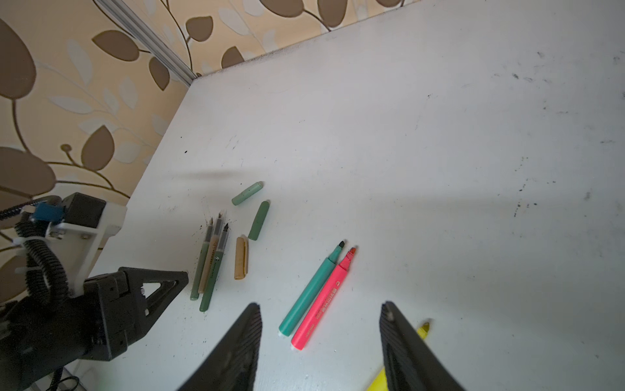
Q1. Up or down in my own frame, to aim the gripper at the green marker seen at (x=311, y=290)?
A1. down

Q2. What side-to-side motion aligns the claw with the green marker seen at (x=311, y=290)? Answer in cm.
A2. left by 0.9

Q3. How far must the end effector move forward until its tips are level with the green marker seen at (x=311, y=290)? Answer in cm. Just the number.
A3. 12.2

